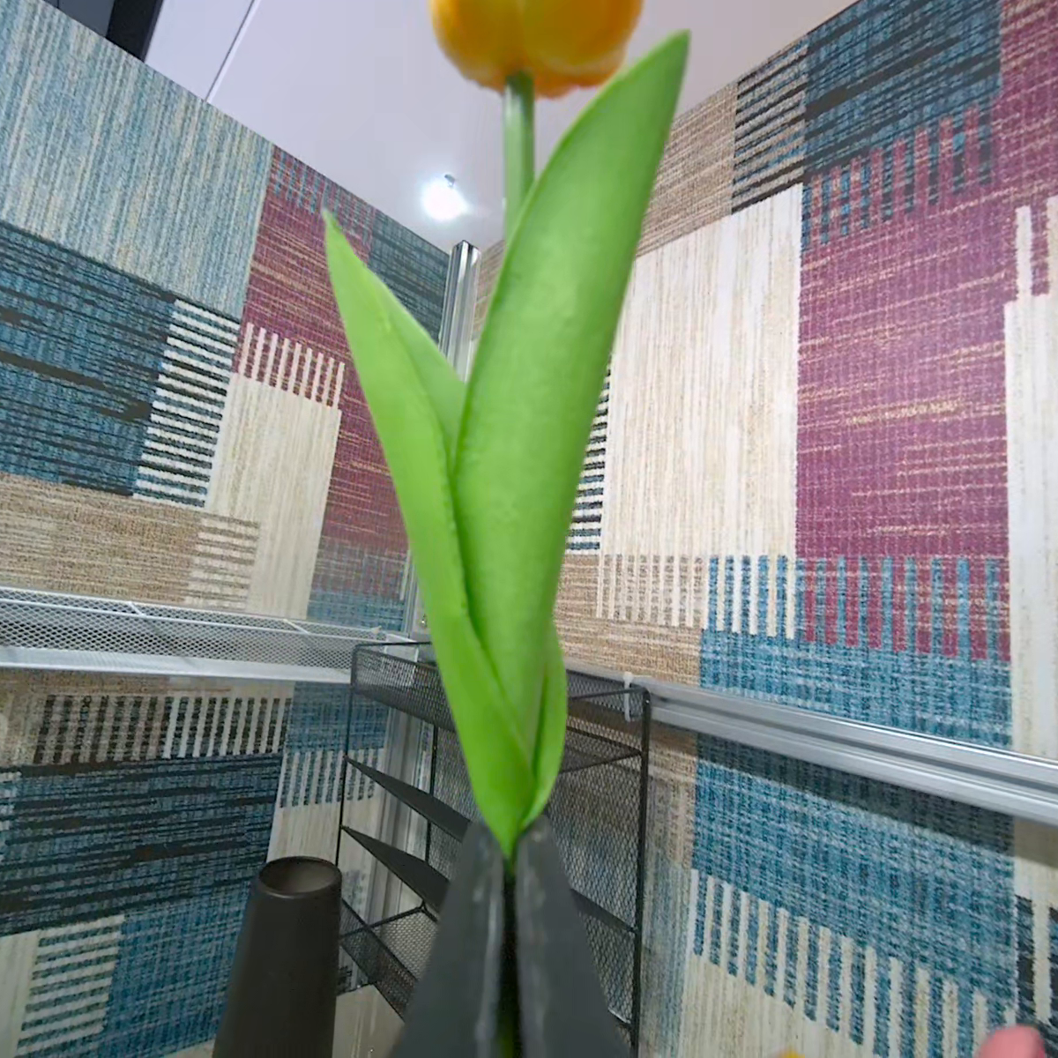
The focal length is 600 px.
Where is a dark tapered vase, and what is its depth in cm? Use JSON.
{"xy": [278, 1016], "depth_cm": 43.6}
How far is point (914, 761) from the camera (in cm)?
36.7
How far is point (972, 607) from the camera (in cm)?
39.0
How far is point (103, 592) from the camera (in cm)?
61.1
